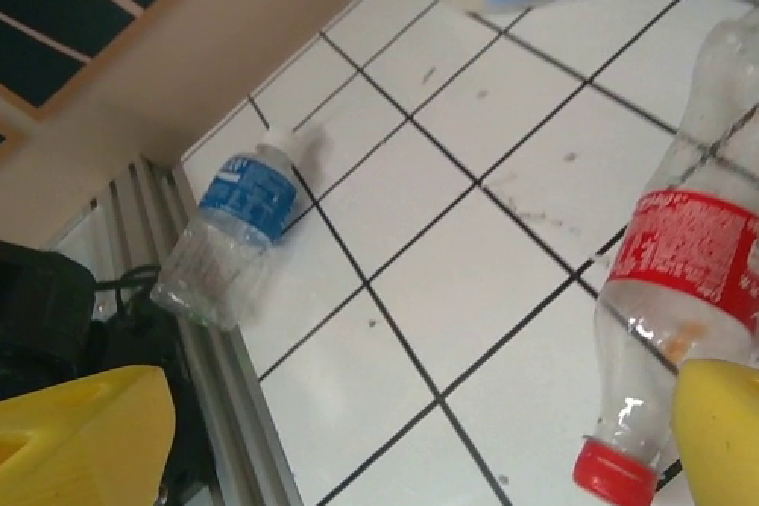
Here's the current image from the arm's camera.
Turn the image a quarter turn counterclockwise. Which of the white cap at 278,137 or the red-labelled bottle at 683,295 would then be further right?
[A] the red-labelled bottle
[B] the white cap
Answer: A
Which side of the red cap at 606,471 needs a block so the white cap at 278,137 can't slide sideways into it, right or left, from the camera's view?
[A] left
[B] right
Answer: A
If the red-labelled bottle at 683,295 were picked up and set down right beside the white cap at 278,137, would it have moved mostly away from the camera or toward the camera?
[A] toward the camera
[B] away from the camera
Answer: B
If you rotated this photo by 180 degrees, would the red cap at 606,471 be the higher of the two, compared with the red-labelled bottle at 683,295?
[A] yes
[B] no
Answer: A
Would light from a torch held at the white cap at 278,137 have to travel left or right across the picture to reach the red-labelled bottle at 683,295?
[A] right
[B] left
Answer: A
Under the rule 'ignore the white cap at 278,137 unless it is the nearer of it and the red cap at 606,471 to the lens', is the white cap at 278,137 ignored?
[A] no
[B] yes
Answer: B
